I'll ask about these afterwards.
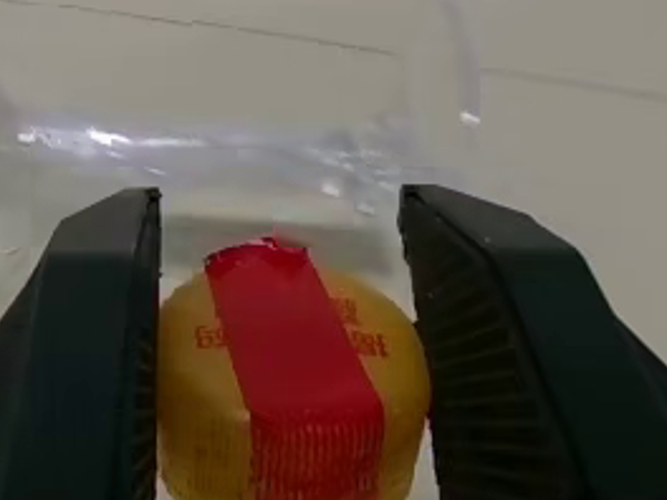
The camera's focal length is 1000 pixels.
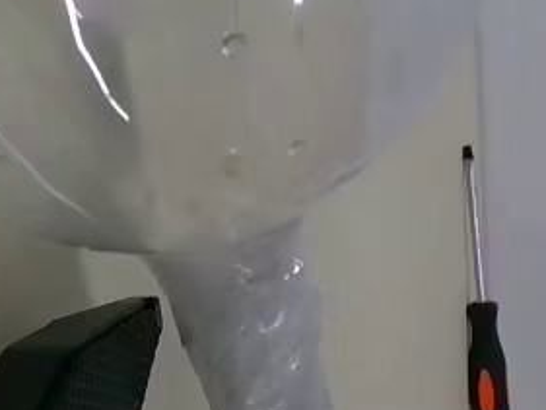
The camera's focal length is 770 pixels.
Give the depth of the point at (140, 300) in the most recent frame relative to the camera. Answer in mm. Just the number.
94

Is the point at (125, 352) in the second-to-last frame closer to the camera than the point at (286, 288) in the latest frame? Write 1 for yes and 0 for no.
1

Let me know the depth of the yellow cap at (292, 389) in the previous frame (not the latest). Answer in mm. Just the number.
81

